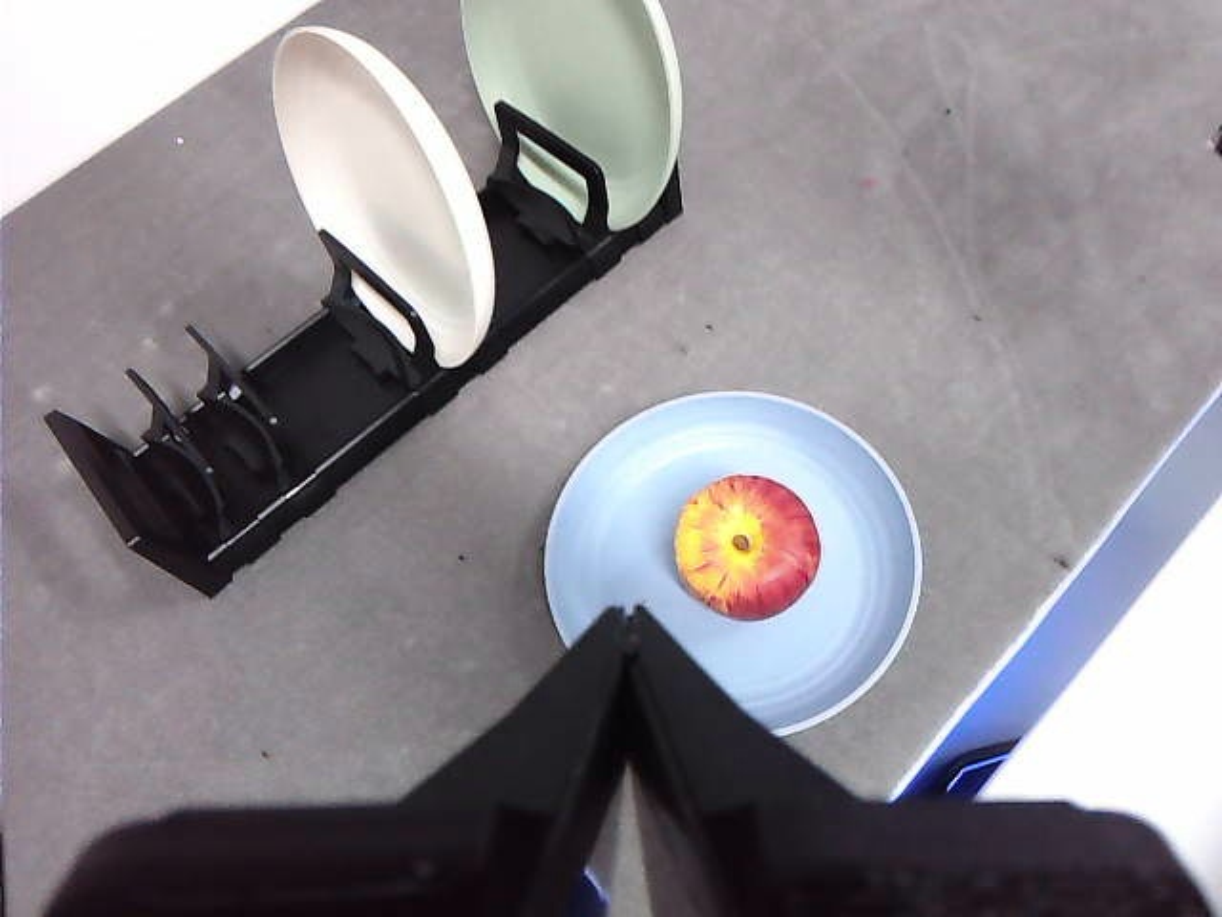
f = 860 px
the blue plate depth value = 492 millimeters
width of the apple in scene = 76 millimeters
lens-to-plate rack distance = 570 millimeters
